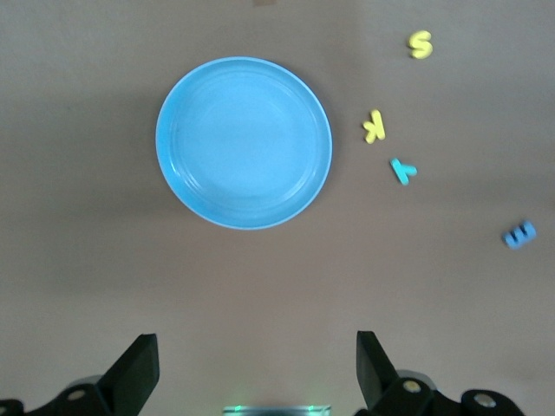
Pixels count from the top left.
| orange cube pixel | Not in frame. |
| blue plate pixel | [244, 142] |
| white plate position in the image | Not visible. |
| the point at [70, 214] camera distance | 0.44 metres. |
